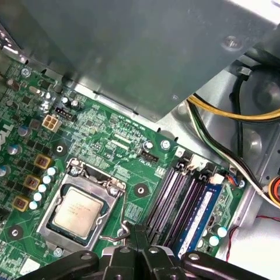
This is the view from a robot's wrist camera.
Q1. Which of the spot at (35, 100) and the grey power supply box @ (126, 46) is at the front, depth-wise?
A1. the grey power supply box @ (126, 46)

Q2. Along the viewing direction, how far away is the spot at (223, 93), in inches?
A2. 8.7 in

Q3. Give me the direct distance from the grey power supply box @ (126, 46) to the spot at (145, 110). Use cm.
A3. 8.5 cm

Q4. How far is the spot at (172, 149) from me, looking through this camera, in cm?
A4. 19.9 cm

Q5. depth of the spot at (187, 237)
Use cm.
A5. 17.6 cm

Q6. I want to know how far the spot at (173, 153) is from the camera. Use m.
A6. 0.199 m

